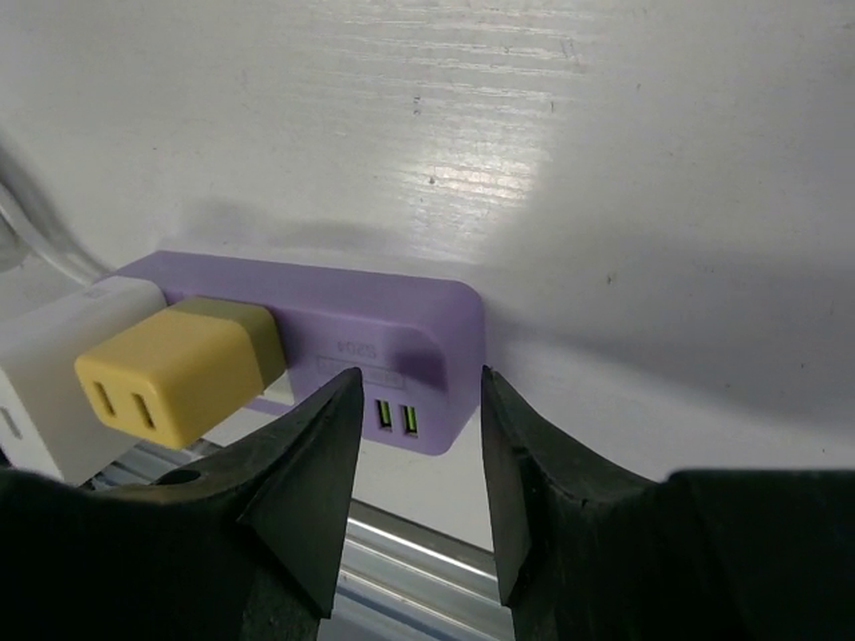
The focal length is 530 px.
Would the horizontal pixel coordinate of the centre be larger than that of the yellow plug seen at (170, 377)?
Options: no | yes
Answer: yes
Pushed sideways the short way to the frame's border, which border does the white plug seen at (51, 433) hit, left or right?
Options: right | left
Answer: left
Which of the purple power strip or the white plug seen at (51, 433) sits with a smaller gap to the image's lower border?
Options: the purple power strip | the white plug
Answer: the white plug
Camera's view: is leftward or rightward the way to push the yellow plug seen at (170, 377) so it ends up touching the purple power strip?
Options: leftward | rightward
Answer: rightward
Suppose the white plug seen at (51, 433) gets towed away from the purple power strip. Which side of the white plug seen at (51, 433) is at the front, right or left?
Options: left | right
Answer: left
